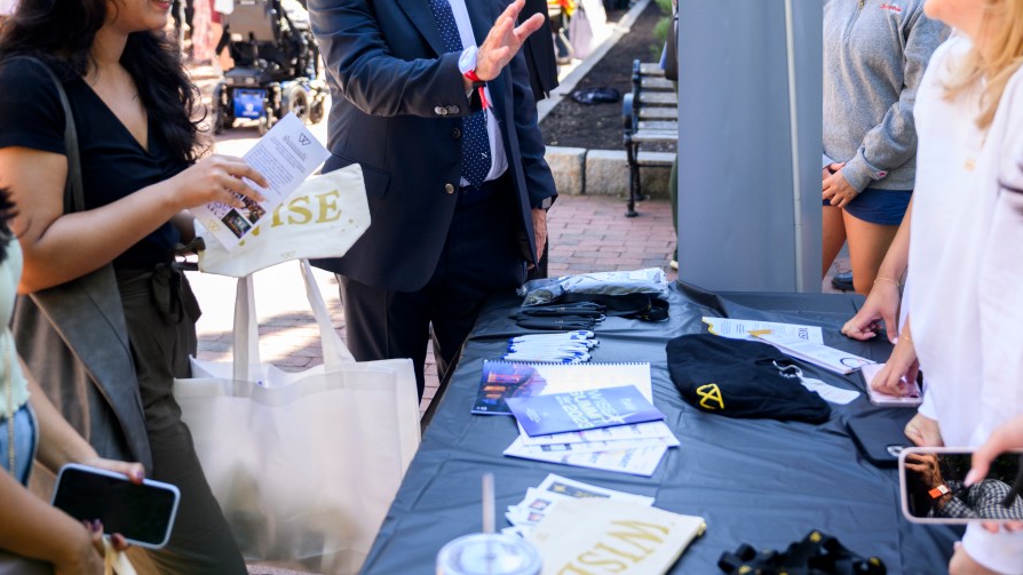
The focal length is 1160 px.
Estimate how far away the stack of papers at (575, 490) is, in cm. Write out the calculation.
Edge pixels: (515, 532), (652, 498)
True span ≈ 26.8 cm
Span in the image = √((652 − 515)² + (532 − 498)²) = 141 px
Depth = focal length × true span ÷ span in the image = 1160 × 26.8 ÷ 141 = 220.5 cm
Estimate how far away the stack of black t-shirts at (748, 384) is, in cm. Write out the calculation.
Edge pixels: (669, 376), (829, 404)
True span ≈ 37.9 cm
Span in the image = √((829 − 669)² + (404 − 376)²) = 162 px
Depth = focal length × true span ÷ span in the image = 1160 × 37.9 ÷ 162 = 271.4 cm
